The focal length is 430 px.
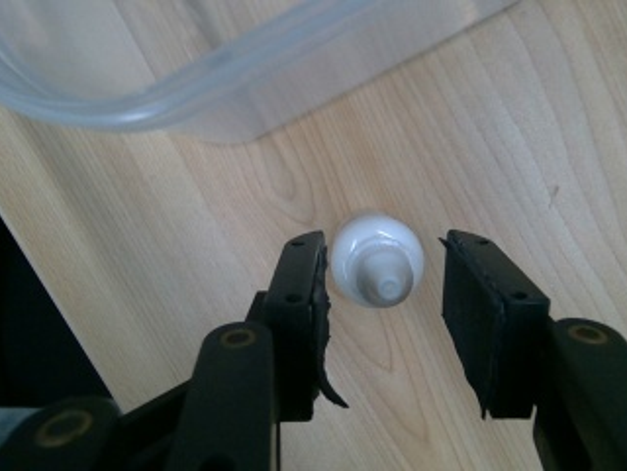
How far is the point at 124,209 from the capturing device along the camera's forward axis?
0.191m

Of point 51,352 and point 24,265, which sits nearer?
point 24,265

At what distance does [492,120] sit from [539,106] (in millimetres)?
21

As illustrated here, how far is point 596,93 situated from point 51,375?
357mm

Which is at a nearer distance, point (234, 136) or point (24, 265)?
point (234, 136)

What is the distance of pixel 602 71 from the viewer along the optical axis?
0.171 m

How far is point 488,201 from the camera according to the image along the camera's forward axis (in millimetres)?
181

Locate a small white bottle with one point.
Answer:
(379, 261)

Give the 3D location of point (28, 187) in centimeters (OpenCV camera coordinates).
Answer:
(-12.1, -2.1, 19.2)

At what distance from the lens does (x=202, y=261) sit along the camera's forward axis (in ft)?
0.630

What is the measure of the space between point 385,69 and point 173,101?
90mm

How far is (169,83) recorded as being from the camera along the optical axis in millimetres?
183

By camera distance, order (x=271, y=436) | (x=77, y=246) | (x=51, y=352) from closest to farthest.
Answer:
(x=271, y=436), (x=77, y=246), (x=51, y=352)

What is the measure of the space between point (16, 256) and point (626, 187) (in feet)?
1.050

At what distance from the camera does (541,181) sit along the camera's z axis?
178 millimetres

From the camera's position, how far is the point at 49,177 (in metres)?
0.191

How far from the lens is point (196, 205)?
7.44 inches

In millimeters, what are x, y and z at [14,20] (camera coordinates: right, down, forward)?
(-121, -88, 184)
